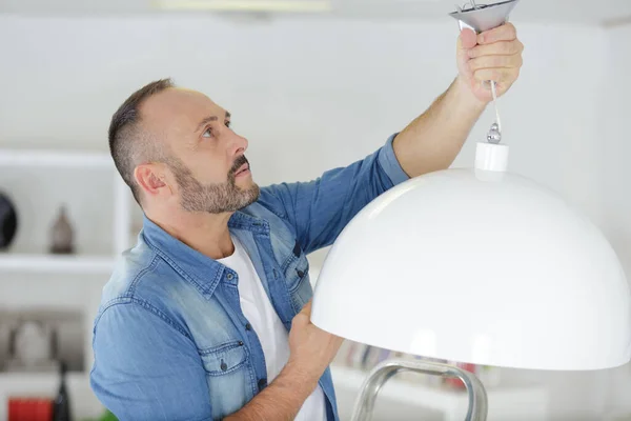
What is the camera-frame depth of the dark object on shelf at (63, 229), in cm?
347.1
